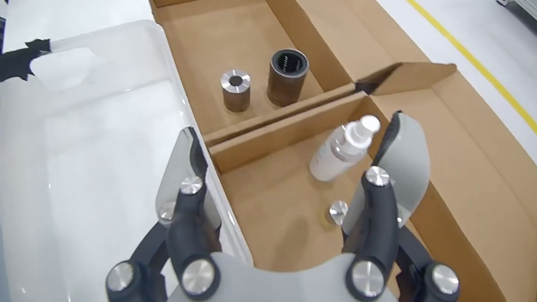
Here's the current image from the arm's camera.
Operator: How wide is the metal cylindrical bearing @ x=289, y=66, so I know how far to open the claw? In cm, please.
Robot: 4.7 centimetres
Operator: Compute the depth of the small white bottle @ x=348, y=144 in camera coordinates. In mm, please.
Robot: Close to 211 millimetres.
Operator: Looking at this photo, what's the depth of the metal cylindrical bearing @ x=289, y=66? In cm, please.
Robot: I'd estimate 32.4 centimetres.
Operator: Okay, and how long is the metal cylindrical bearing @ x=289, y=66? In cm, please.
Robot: It measures roughly 8.4 centimetres.
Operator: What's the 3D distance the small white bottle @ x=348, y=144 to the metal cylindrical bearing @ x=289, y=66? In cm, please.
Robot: It comes to 16.2 centimetres.
